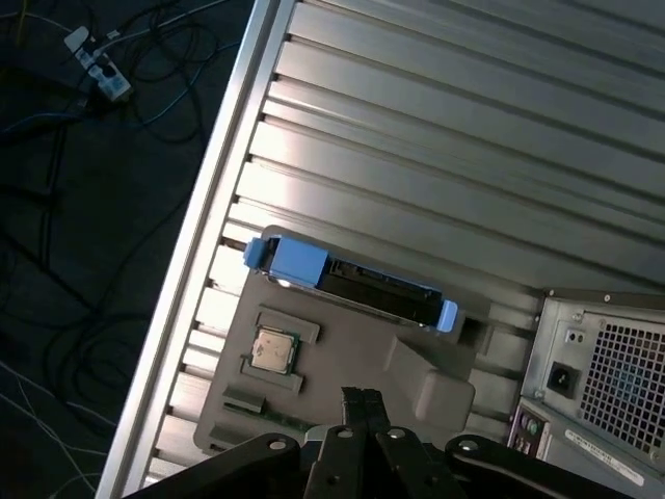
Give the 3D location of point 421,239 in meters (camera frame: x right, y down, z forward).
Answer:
(0.082, -0.014, 0.379)

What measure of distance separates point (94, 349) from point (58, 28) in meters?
0.930

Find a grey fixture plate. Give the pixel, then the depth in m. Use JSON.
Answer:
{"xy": [354, 364], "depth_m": 0.366}

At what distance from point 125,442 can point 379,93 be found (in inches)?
15.37

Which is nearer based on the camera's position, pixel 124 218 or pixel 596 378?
pixel 596 378

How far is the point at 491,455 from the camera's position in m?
0.105

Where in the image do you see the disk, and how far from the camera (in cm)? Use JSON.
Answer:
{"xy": [347, 284], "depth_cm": 22.0}

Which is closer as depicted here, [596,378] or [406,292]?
[406,292]

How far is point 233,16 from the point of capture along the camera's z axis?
1.214 metres

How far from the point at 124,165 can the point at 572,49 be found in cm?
114.6

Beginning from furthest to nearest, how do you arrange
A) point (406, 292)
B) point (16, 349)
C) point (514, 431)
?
1. point (16, 349)
2. point (514, 431)
3. point (406, 292)

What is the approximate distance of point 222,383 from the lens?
36.0cm

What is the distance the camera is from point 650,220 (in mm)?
386

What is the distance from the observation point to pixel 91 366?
1.164 m

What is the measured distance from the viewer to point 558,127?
38.6cm

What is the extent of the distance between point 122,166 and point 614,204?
47.12 inches

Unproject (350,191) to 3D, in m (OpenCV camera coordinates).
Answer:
(0.017, -0.058, 0.380)

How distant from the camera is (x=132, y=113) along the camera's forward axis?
1.186 meters

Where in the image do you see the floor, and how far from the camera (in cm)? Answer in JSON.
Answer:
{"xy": [94, 126], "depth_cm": 117.8}

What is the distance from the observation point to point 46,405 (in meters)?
1.164

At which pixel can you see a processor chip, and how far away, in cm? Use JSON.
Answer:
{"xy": [274, 350], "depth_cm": 35.2}
